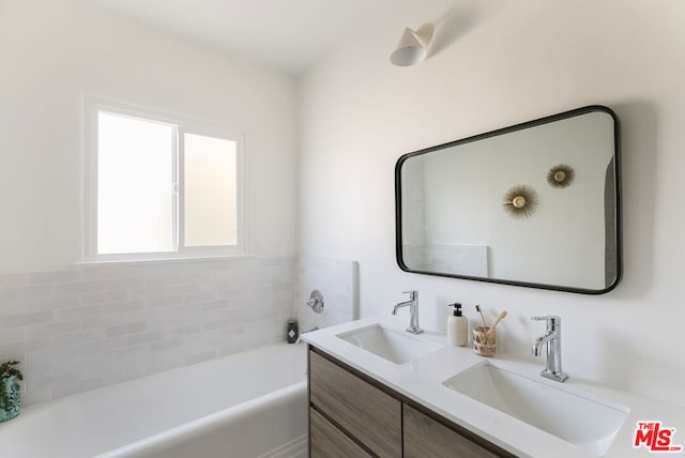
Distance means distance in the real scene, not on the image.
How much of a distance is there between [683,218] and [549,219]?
350mm

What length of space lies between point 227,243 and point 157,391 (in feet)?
3.53

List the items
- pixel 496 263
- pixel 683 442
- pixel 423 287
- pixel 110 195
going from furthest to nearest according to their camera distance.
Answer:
pixel 110 195
pixel 423 287
pixel 496 263
pixel 683 442

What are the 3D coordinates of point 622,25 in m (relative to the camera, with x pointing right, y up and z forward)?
(0.93, 0.68, 1.02)

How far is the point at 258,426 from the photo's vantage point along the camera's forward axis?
61.9 inches

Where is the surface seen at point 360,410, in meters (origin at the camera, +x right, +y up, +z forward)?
(0.07, -0.72, 1.22)

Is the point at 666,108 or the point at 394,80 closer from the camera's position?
the point at 666,108

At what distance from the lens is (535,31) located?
48.0 inches

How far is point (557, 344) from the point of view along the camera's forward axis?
108 centimetres

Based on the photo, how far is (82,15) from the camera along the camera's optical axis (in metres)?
1.83

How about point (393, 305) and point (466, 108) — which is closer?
point (466, 108)

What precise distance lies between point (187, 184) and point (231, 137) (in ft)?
1.67

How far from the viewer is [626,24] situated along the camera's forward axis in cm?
101

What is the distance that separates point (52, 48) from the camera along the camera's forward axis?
1.75 metres

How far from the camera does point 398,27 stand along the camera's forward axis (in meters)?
1.79

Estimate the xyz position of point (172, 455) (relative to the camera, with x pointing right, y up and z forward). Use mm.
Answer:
(-738, -985, 1330)

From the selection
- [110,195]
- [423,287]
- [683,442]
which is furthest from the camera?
[110,195]

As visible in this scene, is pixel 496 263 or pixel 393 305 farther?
pixel 393 305

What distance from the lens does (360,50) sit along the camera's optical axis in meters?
2.06

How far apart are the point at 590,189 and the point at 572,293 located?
382 millimetres

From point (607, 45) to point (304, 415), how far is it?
84.6 inches

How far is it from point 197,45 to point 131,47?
43cm

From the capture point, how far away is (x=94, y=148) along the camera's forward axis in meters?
1.89
